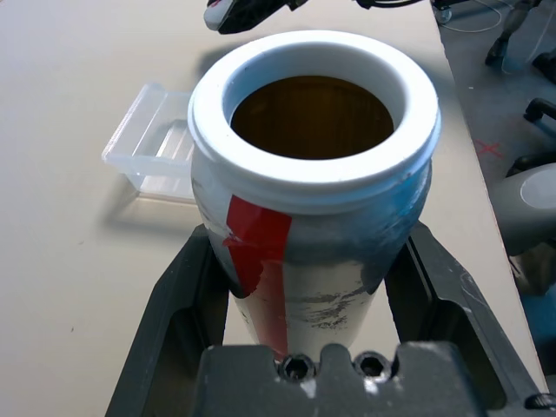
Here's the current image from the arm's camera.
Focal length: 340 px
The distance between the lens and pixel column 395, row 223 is 74 millimetres.
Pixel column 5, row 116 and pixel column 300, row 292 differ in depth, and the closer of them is pixel column 300, row 292.
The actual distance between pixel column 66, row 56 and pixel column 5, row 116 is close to 107 millimetres.
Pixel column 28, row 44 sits 397 millimetres from the camera.
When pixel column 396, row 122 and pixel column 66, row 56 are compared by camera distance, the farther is pixel column 66, row 56.
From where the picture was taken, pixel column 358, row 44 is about 83 millimetres away.
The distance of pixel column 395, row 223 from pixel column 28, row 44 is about 494 millimetres.
